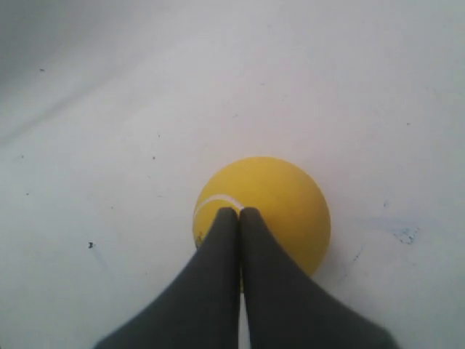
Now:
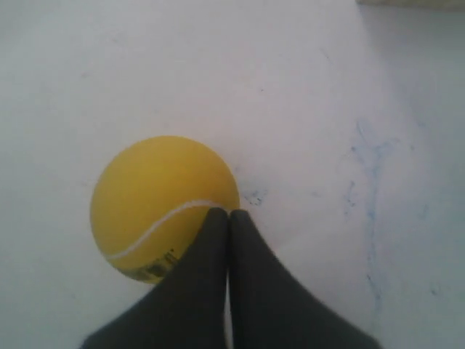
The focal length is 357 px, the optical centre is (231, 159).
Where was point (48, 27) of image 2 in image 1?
[213, 72]
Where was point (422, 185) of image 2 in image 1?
out of view
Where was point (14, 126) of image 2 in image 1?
[176, 155]
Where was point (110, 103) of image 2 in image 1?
[260, 142]
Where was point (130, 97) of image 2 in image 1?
[279, 137]
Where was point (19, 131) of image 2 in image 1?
[180, 160]
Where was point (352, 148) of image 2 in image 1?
out of view
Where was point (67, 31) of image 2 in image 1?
[229, 76]
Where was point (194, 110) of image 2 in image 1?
[340, 154]
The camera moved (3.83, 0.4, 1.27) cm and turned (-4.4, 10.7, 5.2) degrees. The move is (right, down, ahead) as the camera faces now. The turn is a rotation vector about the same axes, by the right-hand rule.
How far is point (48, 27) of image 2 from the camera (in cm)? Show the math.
Same point in image 1: (213, 72)
Lens distortion: small
Corrected for the turn = (213, 72) rotated by (4.4, -10.7, -5.2) degrees = (134, 44)
Shift in x = 134 − 48 = 86 px
Pixels from centre = 134 − 231 = -97 px
Depth = (focal length × move right − pixels from centre × move ahead) ÷ shift = (357 × 3.83 − (-97) × 1.27) ÷ 86 = (1367.31 − (-123.19)) ÷ 86 = 1490.5 ÷ 86 = 17.3 cm
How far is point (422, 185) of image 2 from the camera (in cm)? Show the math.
Same point in image 1: out of view, so can't triangulate
Depth ≈ 18.4 cm
